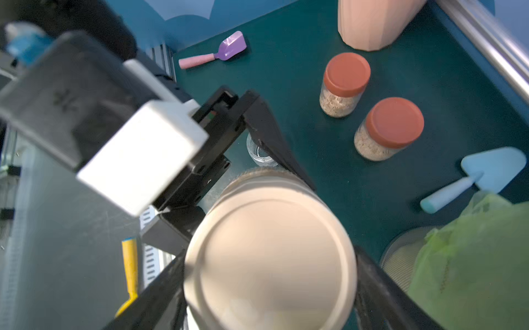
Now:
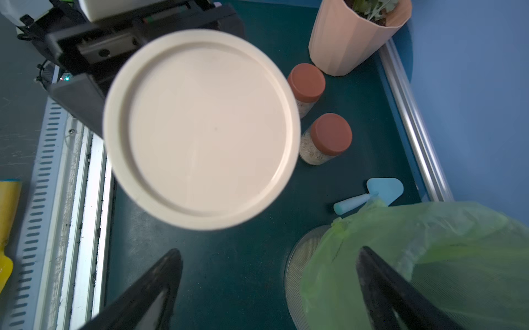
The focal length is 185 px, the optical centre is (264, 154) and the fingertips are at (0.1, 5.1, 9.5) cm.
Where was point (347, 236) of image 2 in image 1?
[453, 252]
